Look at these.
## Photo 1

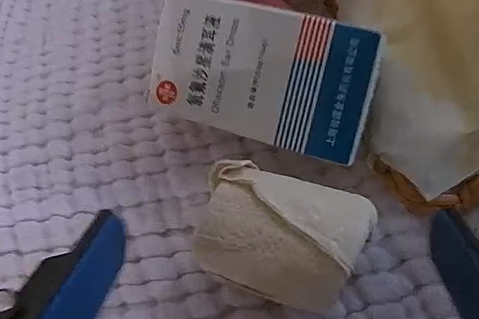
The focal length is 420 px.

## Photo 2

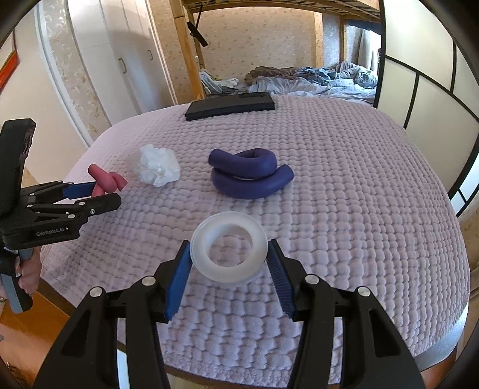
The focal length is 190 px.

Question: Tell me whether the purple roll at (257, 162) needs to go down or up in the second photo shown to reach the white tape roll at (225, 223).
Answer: Down.

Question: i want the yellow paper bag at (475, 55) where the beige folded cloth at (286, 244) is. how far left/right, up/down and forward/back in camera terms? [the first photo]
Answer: Left by 0.061 m, down by 0.050 m, back by 0.022 m.

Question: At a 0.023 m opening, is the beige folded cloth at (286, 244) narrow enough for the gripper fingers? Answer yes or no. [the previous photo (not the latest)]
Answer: No.

